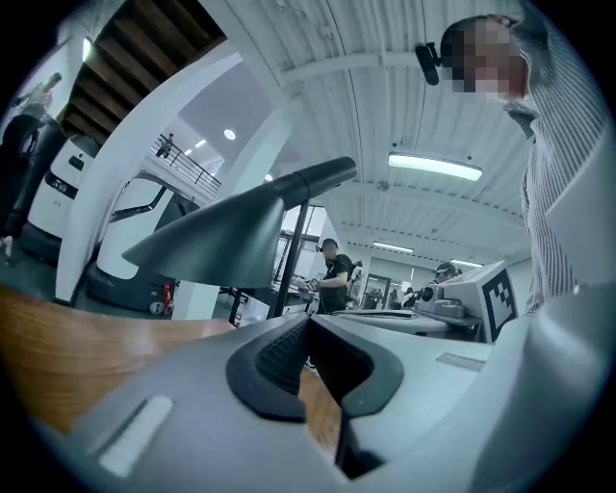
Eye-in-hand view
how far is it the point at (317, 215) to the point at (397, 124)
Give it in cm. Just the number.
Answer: 444
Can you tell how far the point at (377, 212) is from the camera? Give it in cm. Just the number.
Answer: 324
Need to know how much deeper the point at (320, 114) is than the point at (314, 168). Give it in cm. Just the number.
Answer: 128
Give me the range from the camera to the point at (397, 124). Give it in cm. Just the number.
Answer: 126
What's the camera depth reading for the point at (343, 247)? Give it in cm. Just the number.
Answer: 516
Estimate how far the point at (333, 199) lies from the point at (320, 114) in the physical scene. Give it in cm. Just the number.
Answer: 190
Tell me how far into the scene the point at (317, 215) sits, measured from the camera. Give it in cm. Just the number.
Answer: 564
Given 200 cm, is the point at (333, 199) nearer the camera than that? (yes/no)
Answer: No.
